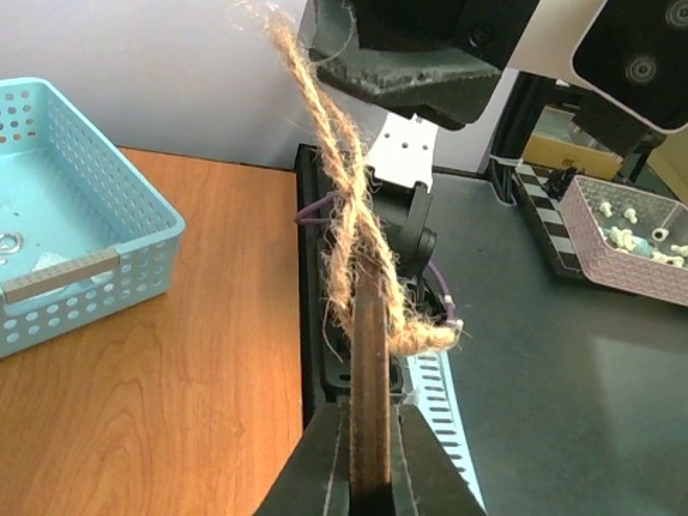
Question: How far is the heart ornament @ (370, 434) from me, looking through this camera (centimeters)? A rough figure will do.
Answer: 7 cm

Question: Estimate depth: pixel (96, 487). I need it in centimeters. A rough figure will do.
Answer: 37 cm

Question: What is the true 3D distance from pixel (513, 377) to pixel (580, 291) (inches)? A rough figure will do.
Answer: 8 in

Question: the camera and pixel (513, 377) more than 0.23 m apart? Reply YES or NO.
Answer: YES

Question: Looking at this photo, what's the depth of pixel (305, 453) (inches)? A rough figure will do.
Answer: 3 in

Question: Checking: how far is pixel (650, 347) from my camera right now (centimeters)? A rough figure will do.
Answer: 61 cm

